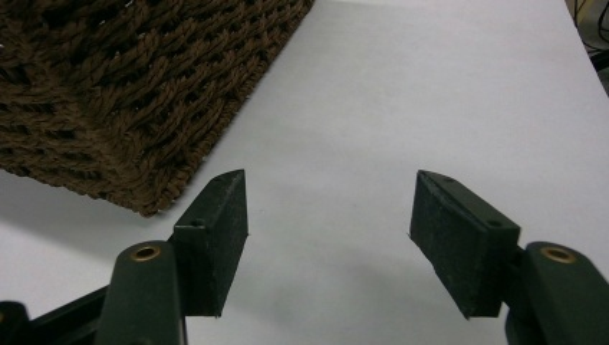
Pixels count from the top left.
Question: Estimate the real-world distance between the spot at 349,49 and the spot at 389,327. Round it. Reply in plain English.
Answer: Measured point to point, the spot at 349,49 and the spot at 389,327 are 0.19 metres apart.

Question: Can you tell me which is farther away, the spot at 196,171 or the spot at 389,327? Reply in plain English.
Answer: For the spot at 196,171 versus the spot at 389,327, the deeper object is the spot at 196,171.

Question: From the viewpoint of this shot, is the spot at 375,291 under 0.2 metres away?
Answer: yes

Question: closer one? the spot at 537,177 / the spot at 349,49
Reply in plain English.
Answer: Weighing the spot at 537,177 against the spot at 349,49 for camera distance, the nearer is the spot at 537,177.

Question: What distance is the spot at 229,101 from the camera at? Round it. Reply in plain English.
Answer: The distance between the camera and the spot at 229,101 comes out to 0.18 metres.

